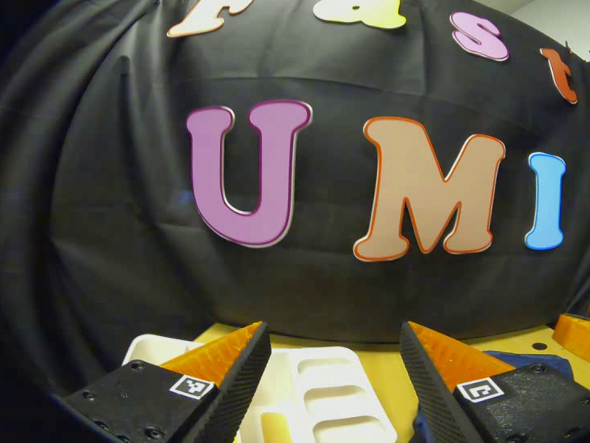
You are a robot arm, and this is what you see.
distance camera the surface at (311, 342)
The surface at (311, 342) appears at a camera distance of 57.6 cm.

Is the surface at (430, 43) nearer to the camera than the white bookshelf located at (324, 408), or the other way round?
Between the surface at (430, 43) and the white bookshelf located at (324, 408), the nearer to the camera turns out to be the white bookshelf located at (324, 408).

As seen in the photo, which lies farther from the camera: the surface at (345, 385) or the surface at (152, 121)?
From the camera's viewpoint, the farther of the surface at (345, 385) and the surface at (152, 121) is the surface at (152, 121).

Need depth of the surface at (469, 313) from the camera.
The scene depth at the surface at (469, 313) is 47.2 cm.

How far is the surface at (246, 230) from me, looking through this camera?
The estimated depth of the surface at (246, 230) from the camera is 48.2 cm.

Depth to the surface at (551, 266), please.
The distance from the camera to the surface at (551, 266) comes out to 44.1 cm.

The surface at (152, 121) to the white bookshelf located at (324, 408), how far?
Between the surface at (152, 121) and the white bookshelf located at (324, 408), the distance is 66.7 cm.

